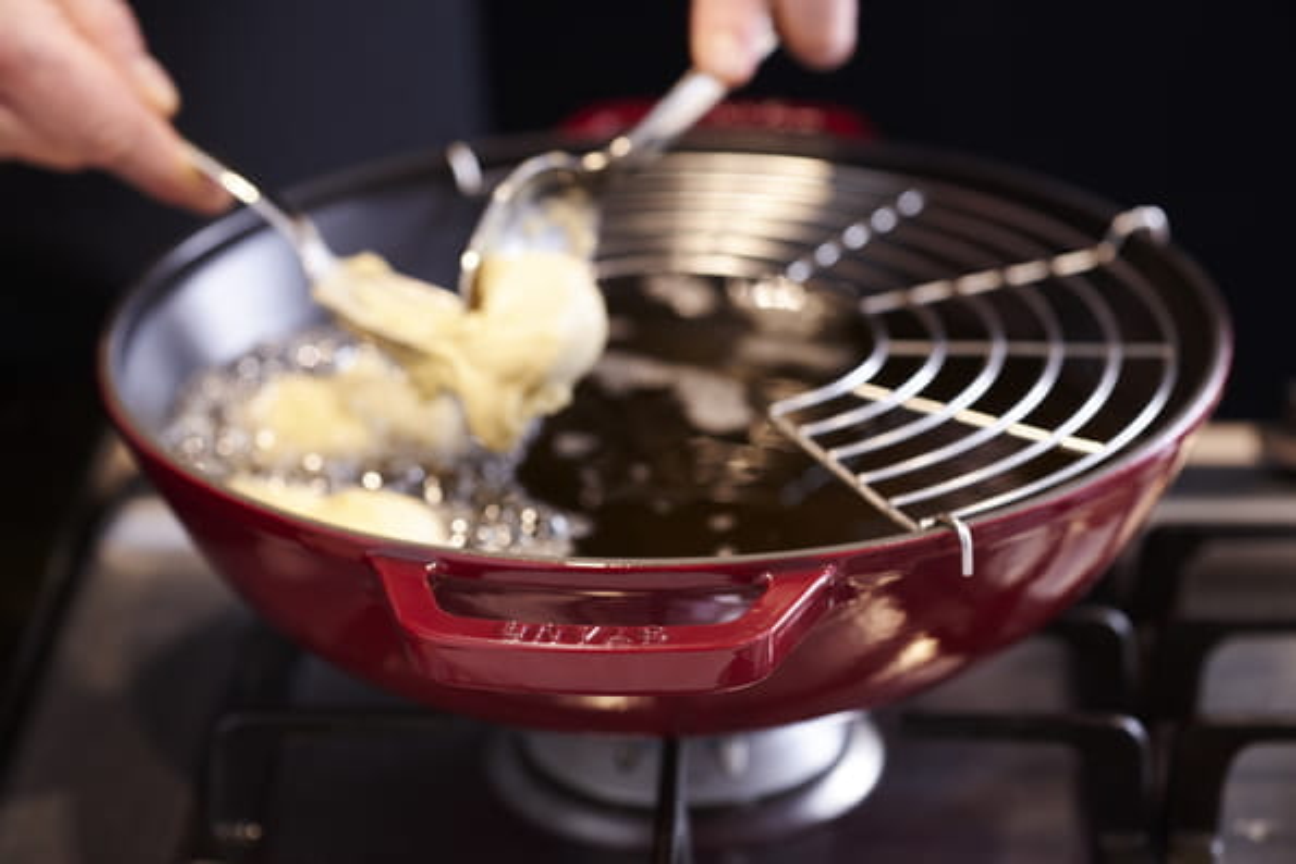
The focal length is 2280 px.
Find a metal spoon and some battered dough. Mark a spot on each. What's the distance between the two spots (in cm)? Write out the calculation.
Metal spoon: at (578, 183), depth ≈ 66.9 cm
Battered dough: at (486, 336), depth ≈ 58.6 cm
Offset across the image ≈ 5.3 cm
Depth offset = 66.9 - 58.6 = 8.3 cm
Distance = sqrt(offset across the image^2 + depth offset^2) = sqrt(5.3^2 + 8.3^2) = 9.8 cm
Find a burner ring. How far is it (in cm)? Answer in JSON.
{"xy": [715, 793], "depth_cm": 59.1}
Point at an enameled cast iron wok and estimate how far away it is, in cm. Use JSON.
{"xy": [730, 516], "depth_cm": 58.4}
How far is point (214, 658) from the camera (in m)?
0.67
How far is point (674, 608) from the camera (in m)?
0.49
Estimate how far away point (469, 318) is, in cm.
59.2
